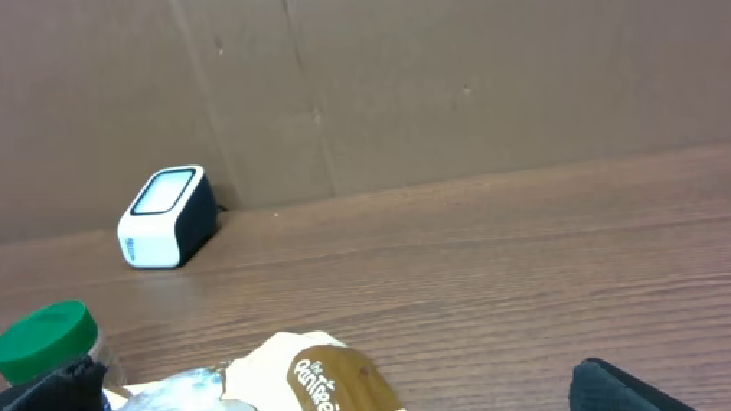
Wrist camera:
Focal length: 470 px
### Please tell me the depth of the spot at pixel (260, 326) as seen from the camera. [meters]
Depth: 0.422 meters.

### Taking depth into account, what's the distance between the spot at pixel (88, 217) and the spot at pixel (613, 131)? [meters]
Looks like 0.778 meters.

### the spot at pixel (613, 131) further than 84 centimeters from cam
no

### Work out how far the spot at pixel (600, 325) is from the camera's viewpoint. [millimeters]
About 341 millimeters.

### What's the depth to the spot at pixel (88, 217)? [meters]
0.748 meters.

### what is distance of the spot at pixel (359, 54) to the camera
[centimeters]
I'd say 56.8 centimeters.

